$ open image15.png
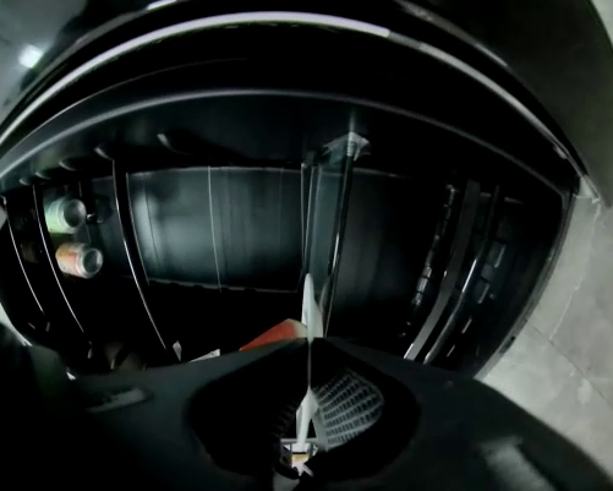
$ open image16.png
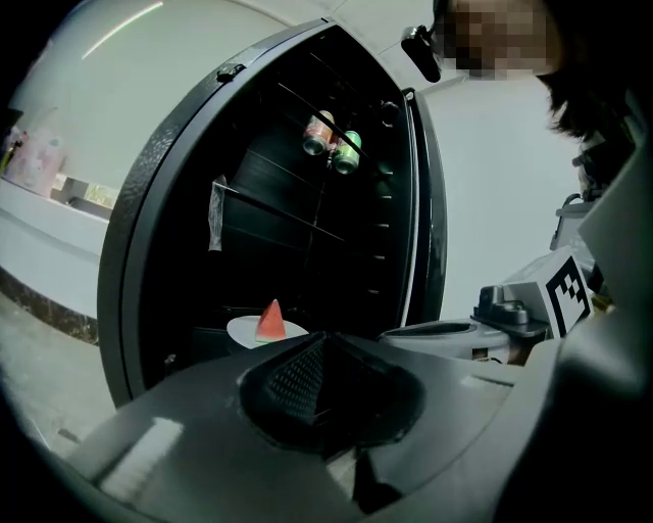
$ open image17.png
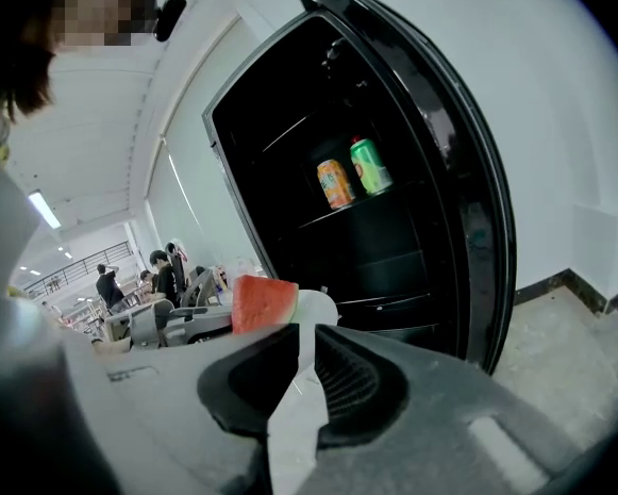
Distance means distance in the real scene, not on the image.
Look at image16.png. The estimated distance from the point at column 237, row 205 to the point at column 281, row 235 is 5.6 in.
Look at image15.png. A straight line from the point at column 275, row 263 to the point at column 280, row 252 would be 1.2 in long.
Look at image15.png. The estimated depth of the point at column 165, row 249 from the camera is 15.1 in.
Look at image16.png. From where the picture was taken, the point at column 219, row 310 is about 13.0 in away.
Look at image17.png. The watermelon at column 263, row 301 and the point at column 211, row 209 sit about 60.6 in from each other.
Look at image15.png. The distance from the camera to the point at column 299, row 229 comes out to 15.1 in.
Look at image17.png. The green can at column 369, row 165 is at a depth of 11.2 in.
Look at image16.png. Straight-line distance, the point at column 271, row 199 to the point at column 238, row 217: 4.2 in.
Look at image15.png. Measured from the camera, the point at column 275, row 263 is 16.3 in away.
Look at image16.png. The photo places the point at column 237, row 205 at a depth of 13.6 in.
